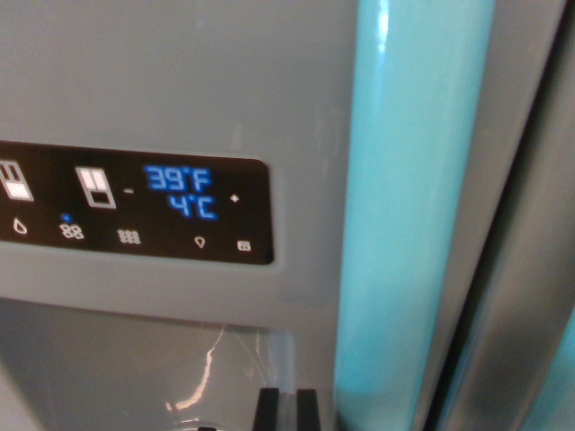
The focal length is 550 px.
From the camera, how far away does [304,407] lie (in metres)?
0.13

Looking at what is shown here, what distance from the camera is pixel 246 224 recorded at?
0.14 meters

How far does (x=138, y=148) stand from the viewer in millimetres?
132
